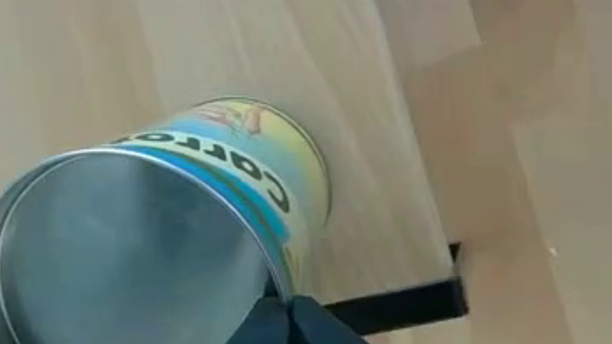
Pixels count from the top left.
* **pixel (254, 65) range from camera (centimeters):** 21.3
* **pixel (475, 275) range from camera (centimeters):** 32.8
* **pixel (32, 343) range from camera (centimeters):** 12.4
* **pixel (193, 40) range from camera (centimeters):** 22.0
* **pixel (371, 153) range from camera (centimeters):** 19.9
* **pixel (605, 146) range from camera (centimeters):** 31.5
